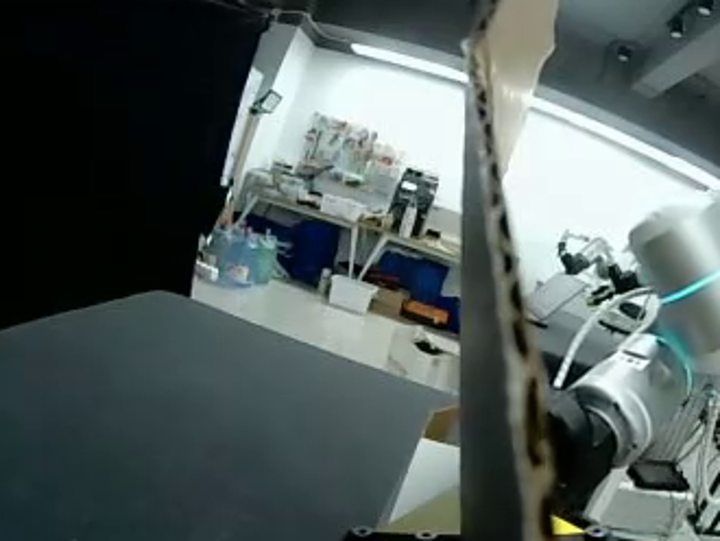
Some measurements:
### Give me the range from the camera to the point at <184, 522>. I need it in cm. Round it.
29 cm.

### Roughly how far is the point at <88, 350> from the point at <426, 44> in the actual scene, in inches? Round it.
I get 183 in.

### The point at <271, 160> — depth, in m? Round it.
5.21 m from the camera.

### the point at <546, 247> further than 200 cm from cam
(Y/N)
Y

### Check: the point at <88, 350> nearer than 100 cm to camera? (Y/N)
Y

